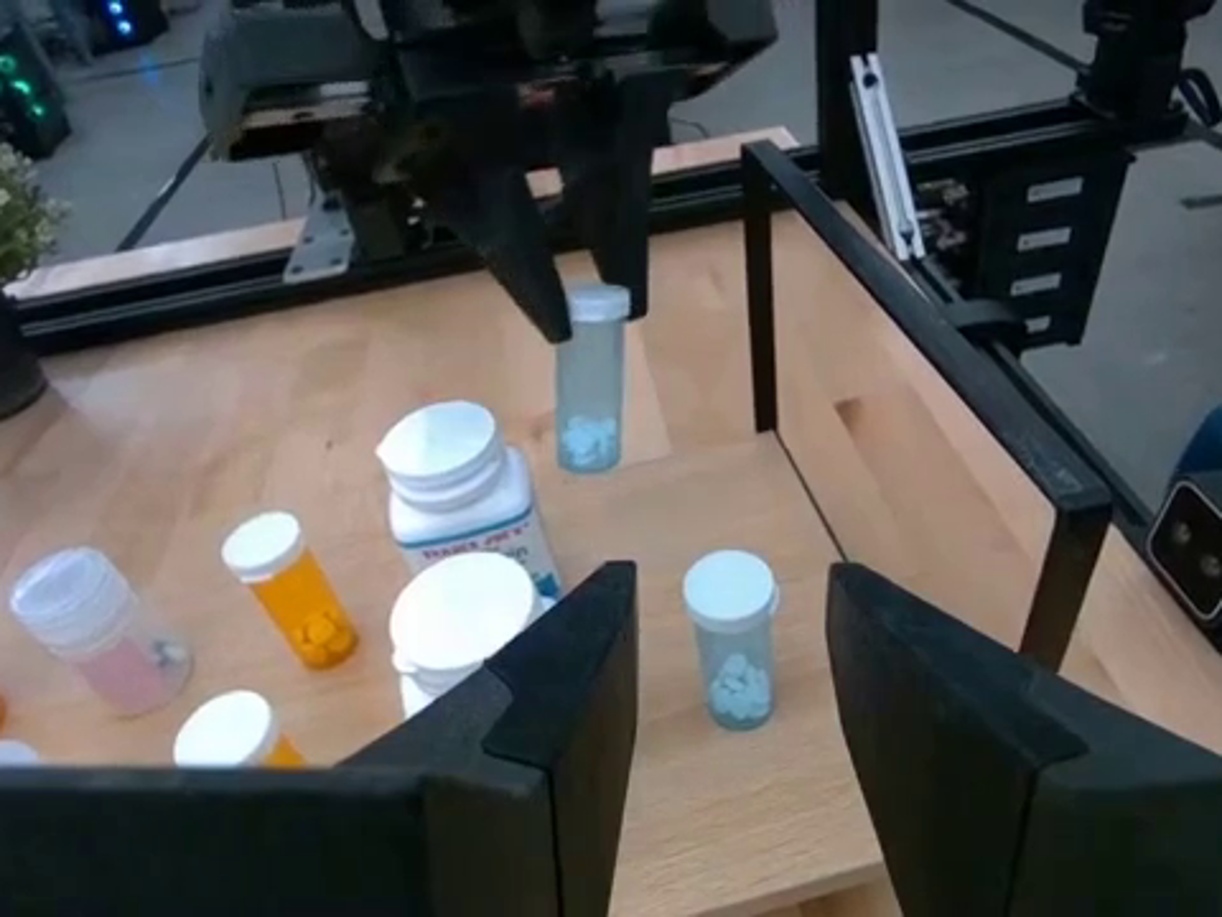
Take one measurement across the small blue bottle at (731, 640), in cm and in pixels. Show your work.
Real span ~ 2.3 cm
Opposite edges: (696, 640), (772, 640)
Apparent span = 772 - 696 = 76 px
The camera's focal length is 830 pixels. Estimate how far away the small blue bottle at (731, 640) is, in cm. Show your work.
Depth = focal length * real span / apparent span = 830 * 2.3 / 76 = 25.1 cm
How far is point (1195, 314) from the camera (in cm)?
204.0
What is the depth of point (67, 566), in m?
0.283
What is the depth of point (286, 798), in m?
0.035
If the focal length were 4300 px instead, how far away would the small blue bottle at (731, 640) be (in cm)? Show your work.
Depth = focal length * real span / apparent span = 4300 * 2.3 / 76 = 130.1 cm
